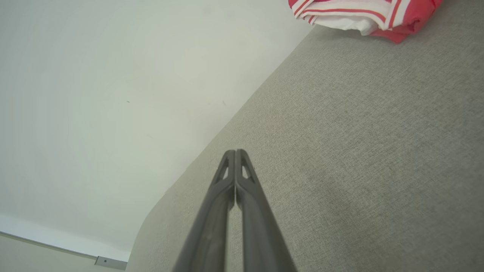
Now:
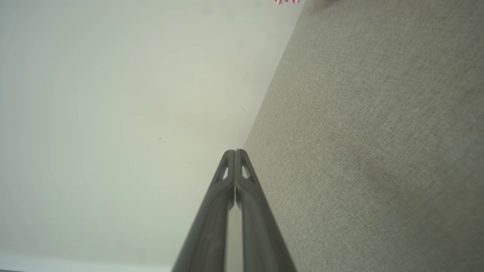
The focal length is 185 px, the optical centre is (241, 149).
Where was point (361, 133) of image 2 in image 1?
[332, 152]
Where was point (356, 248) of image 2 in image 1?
[300, 247]
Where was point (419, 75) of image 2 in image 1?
[392, 119]
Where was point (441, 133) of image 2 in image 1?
[394, 168]
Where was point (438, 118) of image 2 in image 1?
[396, 156]
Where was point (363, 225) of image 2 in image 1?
[312, 228]
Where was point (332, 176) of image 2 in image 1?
[297, 182]
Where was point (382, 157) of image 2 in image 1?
[344, 176]
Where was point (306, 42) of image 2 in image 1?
[306, 62]
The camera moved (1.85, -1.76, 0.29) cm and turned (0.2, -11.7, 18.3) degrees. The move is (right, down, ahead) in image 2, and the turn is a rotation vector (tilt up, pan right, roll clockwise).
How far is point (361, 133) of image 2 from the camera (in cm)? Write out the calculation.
Match in image 1: (332, 152)
Lens distortion: small
Without the rotation = (332, 152) rotated by (-0.2, 11.7, -18.3) degrees = (380, 114)
Parallax in x = 380 - 361 = 19 px
Pixels from centre = 380 - 241 = 139 px
Depth = (focal length * move right - pixels from centre * move ahead) / parallax = (185 * 1.85 - 139 * 0.29) / 19 = (342.25 - 40.31) / 19 = 301.94 / 19 = 15.9 cm
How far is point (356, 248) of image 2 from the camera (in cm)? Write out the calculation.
Match in image 1: (300, 247)
Lens distortion: small
Without the rotation = (300, 247) rotated by (-0.2, 11.7, -18.3) degrees = (377, 226)
Parallax in y = 226 - 248 = -22 px
Pixels from centre = 226 - 149 = 77 px
Depth = (focal length * move down - pixels from centre * move ahead) / parallax = (185 * (-1.76) - 77 * 0.29) / (-22) = (-325.6 - 22.33) / (-22) = -347.93 / (-22) = 15.8 cm
